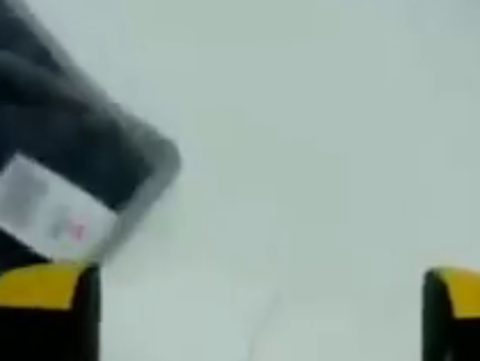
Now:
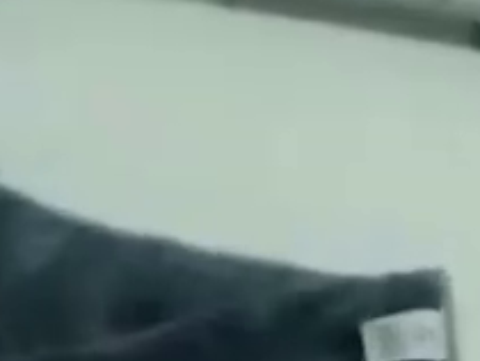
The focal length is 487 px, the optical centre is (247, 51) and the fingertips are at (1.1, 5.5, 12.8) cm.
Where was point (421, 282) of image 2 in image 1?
[136, 153]
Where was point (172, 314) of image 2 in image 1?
out of view
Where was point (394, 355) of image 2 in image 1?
[7, 219]
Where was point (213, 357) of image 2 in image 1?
out of view
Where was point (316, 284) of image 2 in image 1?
[17, 67]
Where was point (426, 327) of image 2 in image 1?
[72, 221]
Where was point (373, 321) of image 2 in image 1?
[29, 161]
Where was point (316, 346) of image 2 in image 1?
out of view
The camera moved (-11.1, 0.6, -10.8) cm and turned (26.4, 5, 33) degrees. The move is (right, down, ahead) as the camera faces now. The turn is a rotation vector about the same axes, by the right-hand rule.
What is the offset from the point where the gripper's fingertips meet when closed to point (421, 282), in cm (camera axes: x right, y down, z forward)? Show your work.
Match in image 1: (136, 153)
Lens distortion: too large to triangulate
Depth: about 25.8 cm
Right of the camera: about 10.6 cm
Down from the camera: about 14.0 cm
From the fingertips = (right, down, depth) - fingertips = (10.6, 14.0, 25.8) - (1.1, 5.5, 12.8) = (9.5, 8.5, 13.0) cm
Is that point where the fingertips would close? no
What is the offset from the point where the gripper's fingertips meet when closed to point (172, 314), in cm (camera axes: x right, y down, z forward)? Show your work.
Match in image 1: out of view, so can't triangulate
Depth: about 23.7 cm
Right of the camera: about -4.1 cm
Down from the camera: about 14.4 cm
From the fingertips = (right, down, depth) - fingertips = (-4.1, 14.4, 23.7) - (1.1, 5.5, 12.8) = (-5.2, 8.9, 10.9) cm
Is that point where the fingertips would close? no
